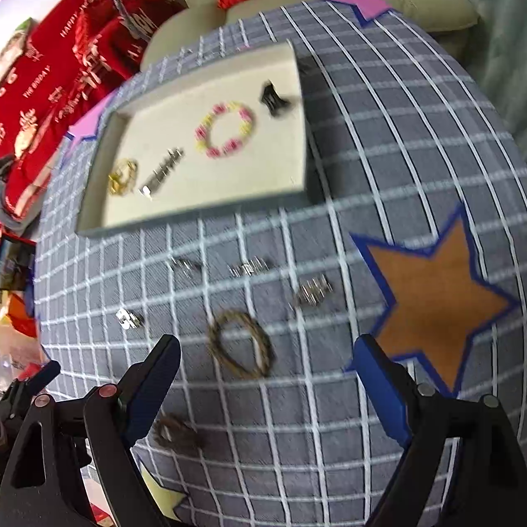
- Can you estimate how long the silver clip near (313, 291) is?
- At its longest, the silver clip near (313, 291) measures roughly 34 mm.
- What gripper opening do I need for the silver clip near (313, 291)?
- For the silver clip near (313, 291), the width is 20 mm.
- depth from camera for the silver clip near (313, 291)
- In this image, the depth of the silver clip near (313, 291) is roughly 191 mm.
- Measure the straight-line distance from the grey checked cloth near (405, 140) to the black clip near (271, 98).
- The Euclidean distance from the grey checked cloth near (405, 140) to the black clip near (271, 98) measures 131 mm.
